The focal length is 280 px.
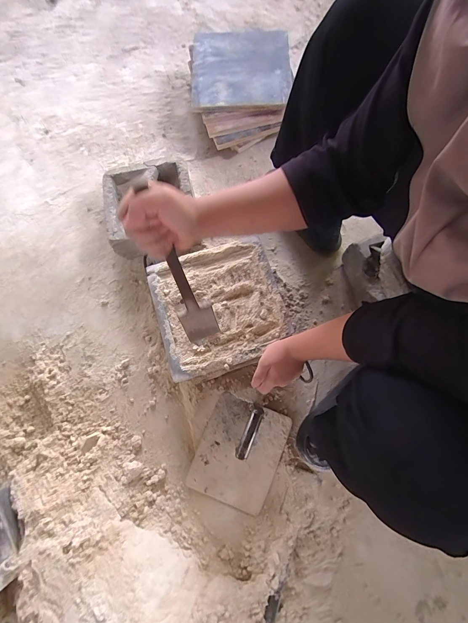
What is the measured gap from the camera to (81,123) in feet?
2.587

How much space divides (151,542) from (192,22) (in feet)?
4.675

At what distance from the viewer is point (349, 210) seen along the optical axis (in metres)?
0.361

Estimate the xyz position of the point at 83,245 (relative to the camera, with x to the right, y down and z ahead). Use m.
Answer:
(-0.377, -0.165, 0.707)

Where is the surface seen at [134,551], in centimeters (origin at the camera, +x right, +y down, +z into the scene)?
(-17.7, 42.5, 49.9)

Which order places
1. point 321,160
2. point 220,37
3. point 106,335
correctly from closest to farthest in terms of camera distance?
point 321,160, point 106,335, point 220,37

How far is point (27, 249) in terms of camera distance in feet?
2.284

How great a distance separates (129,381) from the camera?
2.050ft

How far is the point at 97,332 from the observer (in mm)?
660

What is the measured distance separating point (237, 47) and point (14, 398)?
103.3 centimetres

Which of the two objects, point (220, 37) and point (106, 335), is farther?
point (220, 37)

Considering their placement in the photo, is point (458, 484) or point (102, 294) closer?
point (458, 484)

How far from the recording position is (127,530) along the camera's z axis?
1.739 feet

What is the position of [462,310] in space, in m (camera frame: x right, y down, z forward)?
(0.181, -0.001, 0.223)

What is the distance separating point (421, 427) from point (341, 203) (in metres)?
0.265

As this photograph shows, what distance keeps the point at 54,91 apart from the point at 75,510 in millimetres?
1070

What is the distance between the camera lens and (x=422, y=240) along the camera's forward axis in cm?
21.4

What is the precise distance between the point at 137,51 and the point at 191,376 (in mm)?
1039

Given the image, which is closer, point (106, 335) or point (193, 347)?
point (193, 347)

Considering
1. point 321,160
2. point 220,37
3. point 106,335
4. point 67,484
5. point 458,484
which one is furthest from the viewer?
point 220,37

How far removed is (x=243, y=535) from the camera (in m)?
0.563

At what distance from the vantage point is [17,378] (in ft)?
2.141

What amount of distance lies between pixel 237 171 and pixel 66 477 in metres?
0.813
